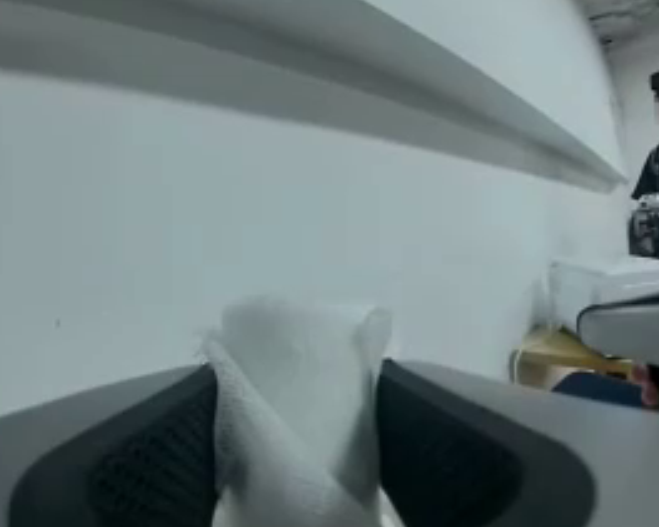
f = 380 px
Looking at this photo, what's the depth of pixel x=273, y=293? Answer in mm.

571 mm

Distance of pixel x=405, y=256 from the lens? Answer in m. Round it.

0.81 m

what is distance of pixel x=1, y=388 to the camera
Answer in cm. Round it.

32 cm

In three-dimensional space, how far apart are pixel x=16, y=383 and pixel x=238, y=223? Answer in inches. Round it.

14 in

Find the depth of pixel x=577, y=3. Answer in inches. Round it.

93 in

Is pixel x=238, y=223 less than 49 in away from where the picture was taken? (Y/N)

Y

